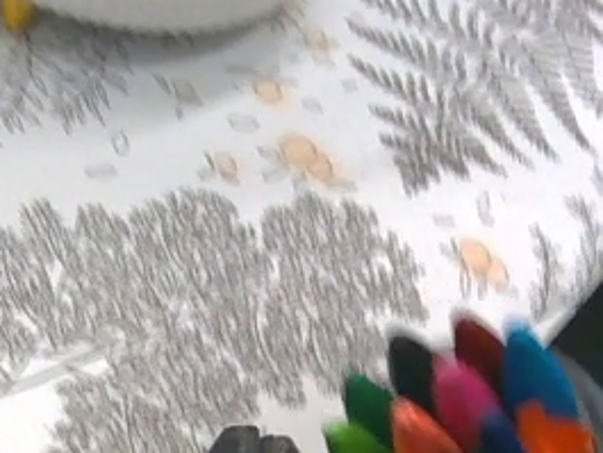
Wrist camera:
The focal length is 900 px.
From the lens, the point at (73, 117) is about 0.243 m away.
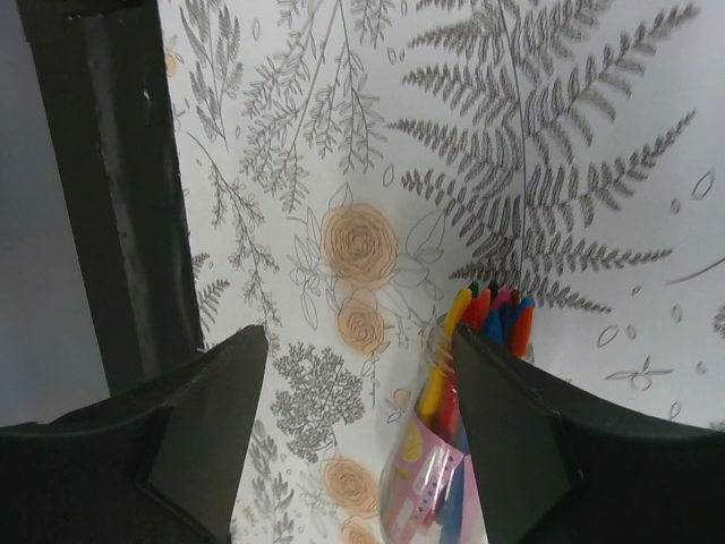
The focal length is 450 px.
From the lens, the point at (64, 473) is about 0.051 m away.
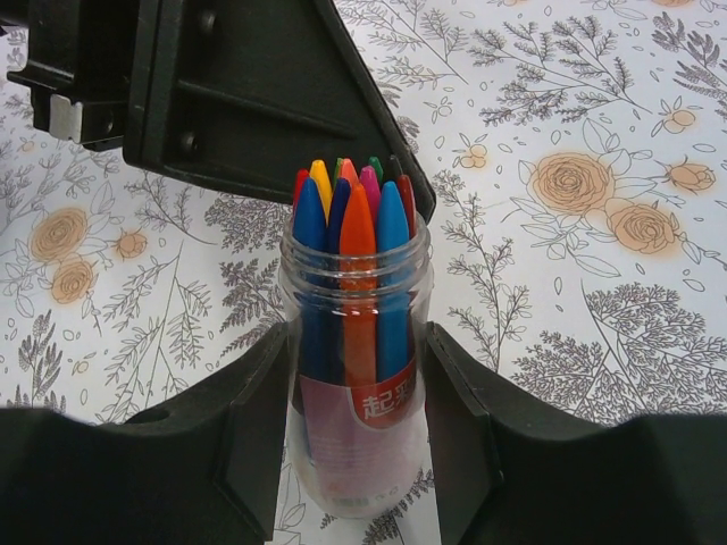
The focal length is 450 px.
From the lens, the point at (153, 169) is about 0.114 m away.
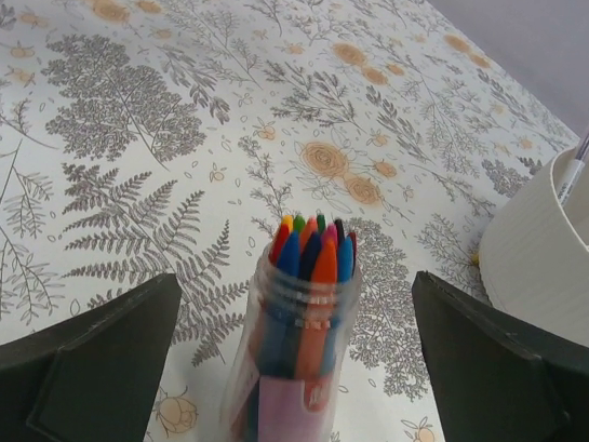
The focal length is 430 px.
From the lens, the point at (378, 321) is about 0.270 m away.
